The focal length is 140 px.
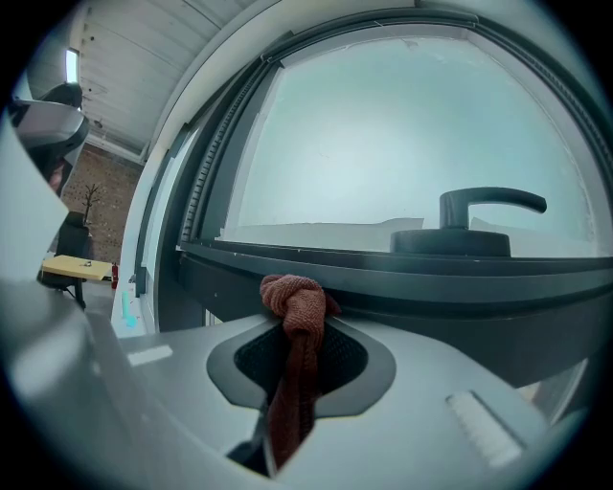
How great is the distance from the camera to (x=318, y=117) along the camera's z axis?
0.234 metres

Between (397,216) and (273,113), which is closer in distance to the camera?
(397,216)

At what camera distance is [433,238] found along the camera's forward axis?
0.095 metres

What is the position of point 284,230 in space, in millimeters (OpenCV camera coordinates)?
(-33, -17, 218)

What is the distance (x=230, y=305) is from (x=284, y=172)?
0.225 metres

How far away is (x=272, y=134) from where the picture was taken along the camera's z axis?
0.290 meters

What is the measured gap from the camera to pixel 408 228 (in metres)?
0.136

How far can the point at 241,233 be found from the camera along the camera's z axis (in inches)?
10.57

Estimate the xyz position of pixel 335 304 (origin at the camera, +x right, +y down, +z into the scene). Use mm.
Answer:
(21, 45, 97)

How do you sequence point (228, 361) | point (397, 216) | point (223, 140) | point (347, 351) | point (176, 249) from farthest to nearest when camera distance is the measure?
point (223, 140), point (176, 249), point (397, 216), point (347, 351), point (228, 361)

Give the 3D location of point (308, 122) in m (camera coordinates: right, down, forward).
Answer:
(0.005, -0.240, 0.243)

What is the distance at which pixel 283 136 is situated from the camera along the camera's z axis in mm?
268

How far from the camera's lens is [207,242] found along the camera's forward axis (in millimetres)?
218

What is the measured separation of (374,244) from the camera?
15.2 centimetres

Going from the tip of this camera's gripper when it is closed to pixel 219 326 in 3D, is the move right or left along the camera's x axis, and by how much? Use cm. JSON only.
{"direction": "left", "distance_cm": 4.0}

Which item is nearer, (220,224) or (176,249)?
(176,249)

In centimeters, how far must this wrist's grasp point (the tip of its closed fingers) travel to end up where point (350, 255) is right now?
5.8

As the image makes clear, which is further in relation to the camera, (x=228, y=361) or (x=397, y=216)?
(x=397, y=216)

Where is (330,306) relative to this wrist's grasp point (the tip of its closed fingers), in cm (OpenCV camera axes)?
(2.4, -0.8, -1.2)

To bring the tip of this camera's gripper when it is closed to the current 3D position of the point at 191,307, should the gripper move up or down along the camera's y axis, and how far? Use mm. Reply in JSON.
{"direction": "down", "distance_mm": 103}

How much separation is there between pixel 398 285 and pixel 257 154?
1.194ft

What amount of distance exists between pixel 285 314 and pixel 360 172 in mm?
187

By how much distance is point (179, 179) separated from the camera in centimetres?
24.0

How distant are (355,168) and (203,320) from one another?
0.454 metres

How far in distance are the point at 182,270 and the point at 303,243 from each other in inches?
10.45

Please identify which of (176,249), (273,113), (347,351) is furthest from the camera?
(273,113)

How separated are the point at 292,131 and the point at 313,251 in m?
0.276
